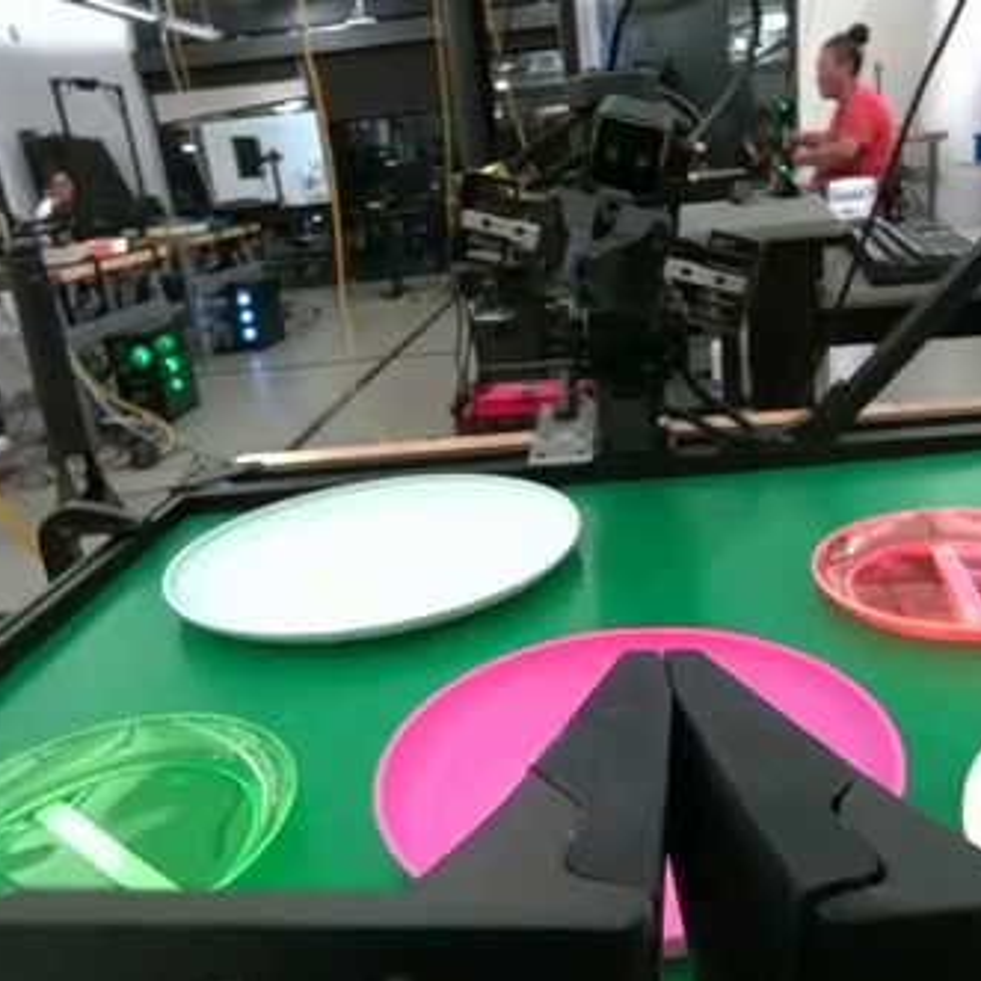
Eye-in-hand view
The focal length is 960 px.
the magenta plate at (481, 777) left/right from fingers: left by 5 centimetres
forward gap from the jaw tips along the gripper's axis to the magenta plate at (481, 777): 23 centimetres
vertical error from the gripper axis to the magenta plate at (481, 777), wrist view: down by 16 centimetres
